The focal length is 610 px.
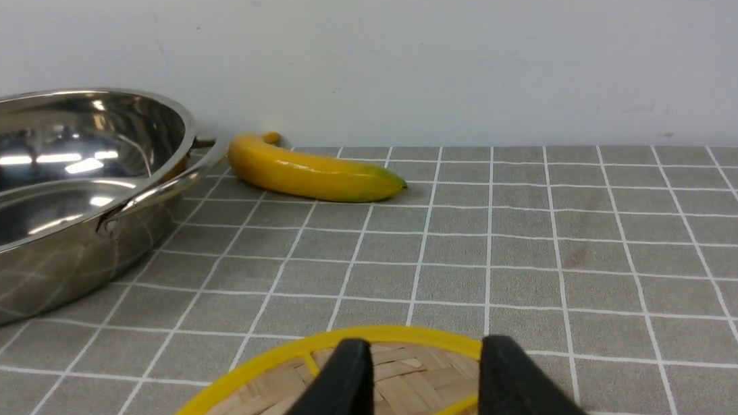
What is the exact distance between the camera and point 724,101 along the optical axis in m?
0.502

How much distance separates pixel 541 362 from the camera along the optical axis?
1.072ft

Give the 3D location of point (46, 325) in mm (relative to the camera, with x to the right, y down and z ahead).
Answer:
(-199, 73, 391)

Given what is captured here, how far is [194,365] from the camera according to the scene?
0.348 m

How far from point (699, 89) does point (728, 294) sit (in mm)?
218

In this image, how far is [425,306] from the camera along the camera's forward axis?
0.375 metres

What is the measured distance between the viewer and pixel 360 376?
0.098 meters

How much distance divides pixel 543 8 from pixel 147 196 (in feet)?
1.082

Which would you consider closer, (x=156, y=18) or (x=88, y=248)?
(x=88, y=248)

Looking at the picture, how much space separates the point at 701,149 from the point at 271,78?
0.379 meters

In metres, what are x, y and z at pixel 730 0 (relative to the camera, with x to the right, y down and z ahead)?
(0.276, -0.159, 0.459)

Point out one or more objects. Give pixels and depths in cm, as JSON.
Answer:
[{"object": "lid", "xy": [418, 381], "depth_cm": 30.5}]

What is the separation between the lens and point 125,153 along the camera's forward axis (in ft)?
1.768

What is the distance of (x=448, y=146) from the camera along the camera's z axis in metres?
0.567

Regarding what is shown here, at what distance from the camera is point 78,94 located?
0.534m

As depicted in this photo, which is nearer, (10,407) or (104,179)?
(10,407)

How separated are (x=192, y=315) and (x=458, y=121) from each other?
29.3 cm
